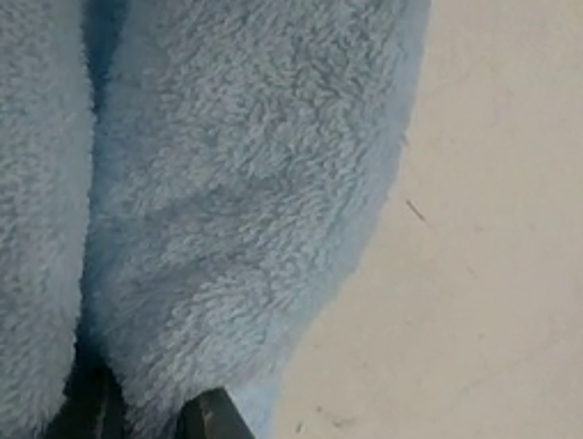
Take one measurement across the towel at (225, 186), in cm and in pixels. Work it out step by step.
True size ~ 4.7 cm
Edges: (95, 177), (384, 198)
Size in the image = sqrt((384 - 95)**2 + (198 - 177)**2) = 290 px
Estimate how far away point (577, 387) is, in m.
0.312
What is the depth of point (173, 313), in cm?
13.4
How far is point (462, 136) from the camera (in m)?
0.249
